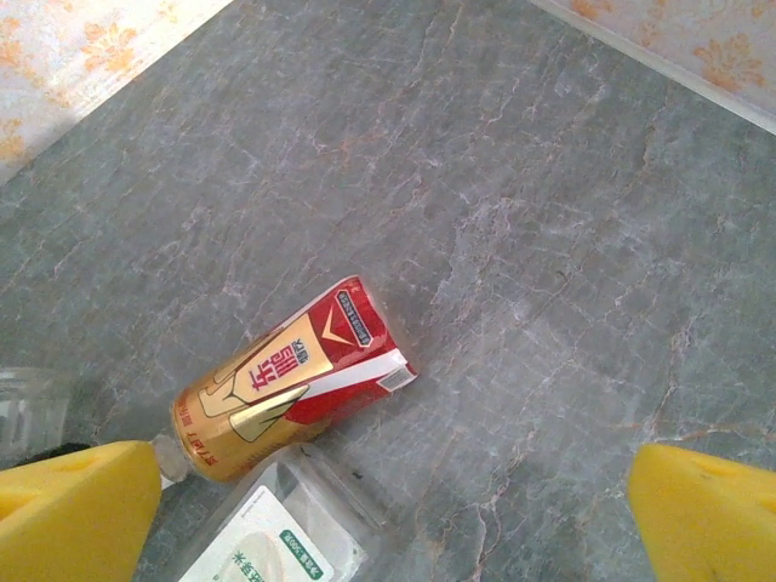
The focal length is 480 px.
Right now, the red-and-gold labelled bottle near (285,376) is 0.18 m from the gripper tips.
Relative to the gripper, the white label near (277,540) is on the left.
The picture puts the white label near (277,540) at a depth of 0.24 m.
